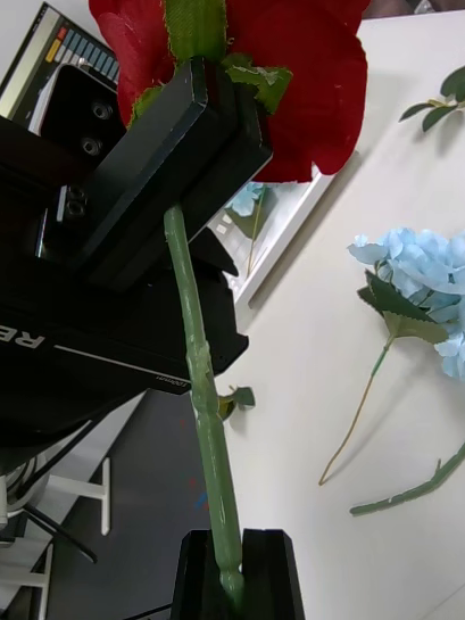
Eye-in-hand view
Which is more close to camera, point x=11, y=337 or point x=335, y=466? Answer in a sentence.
Between point x=11, y=337 and point x=335, y=466, the one closer to the camera is point x=11, y=337.
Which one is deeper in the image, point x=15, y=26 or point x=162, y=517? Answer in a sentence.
Given point x=162, y=517 and point x=15, y=26, the farther one from the lens is point x=162, y=517.
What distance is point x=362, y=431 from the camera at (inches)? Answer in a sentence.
Point x=362, y=431 is at a depth of 18.6 inches.
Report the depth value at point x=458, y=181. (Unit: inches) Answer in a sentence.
The distance from the camera to point x=458, y=181 is 19.5 inches.
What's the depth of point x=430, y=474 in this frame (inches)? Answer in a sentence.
The range from the camera to point x=430, y=474 is 15.3 inches.
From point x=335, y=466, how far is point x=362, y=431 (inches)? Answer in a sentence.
distance from point x=335, y=466 to point x=362, y=431 is roughly 2.0 inches
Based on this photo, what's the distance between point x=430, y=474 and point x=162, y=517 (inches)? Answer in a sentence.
The vector from point x=430, y=474 to point x=162, y=517 has a length of 86.7 inches.
